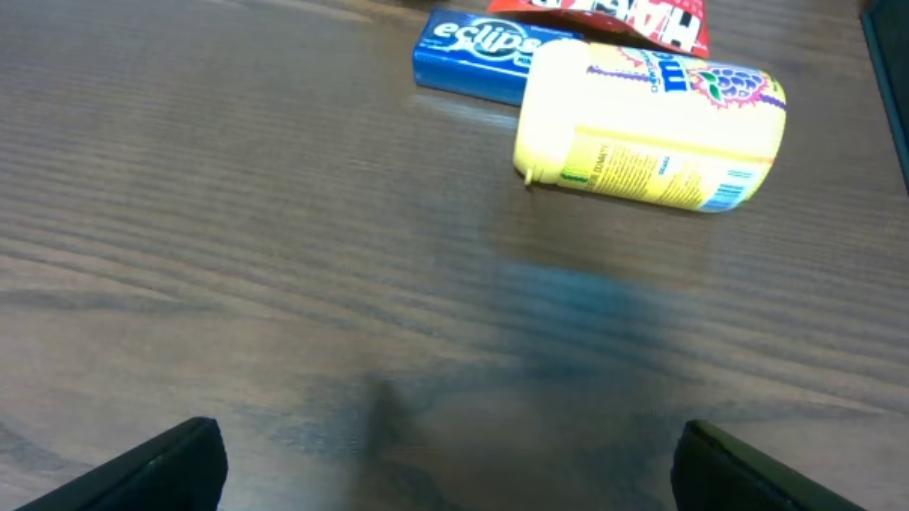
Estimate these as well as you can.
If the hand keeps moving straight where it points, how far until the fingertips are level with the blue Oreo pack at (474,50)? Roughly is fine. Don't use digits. eighteen centimetres
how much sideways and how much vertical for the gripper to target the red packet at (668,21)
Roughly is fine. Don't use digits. eleven centimetres to the right, eight centimetres up
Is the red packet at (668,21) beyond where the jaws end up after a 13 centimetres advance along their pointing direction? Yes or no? yes
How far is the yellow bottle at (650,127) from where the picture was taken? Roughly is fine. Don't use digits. seventeen centimetres
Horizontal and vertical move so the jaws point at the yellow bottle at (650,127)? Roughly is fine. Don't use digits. seven centimetres to the right, four centimetres up
